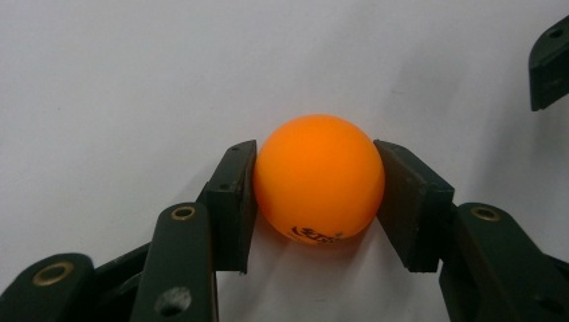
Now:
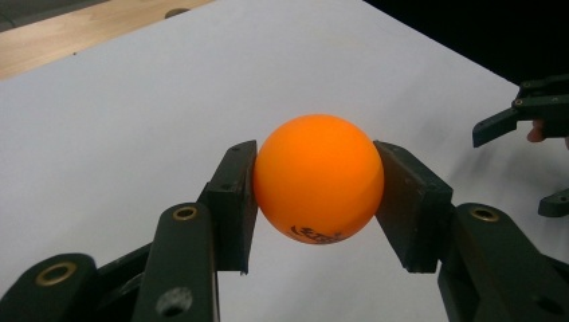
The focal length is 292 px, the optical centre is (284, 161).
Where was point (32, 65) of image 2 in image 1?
out of view
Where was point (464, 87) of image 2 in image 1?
out of view
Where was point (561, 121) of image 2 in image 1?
out of view
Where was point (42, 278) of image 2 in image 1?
on the gripper
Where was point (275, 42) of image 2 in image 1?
out of view
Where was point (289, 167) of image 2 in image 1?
moved
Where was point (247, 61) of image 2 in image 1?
out of view
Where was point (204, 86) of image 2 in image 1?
out of view
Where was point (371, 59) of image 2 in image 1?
out of view
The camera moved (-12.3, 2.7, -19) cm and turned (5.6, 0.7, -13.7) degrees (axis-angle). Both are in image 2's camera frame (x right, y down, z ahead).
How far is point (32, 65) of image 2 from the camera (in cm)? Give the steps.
Same point in image 1: out of view, so can't triangulate
Depth ≈ 30.9 cm
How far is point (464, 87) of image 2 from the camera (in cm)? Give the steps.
Same point in image 1: out of view, so can't triangulate
Depth ≈ 38.5 cm
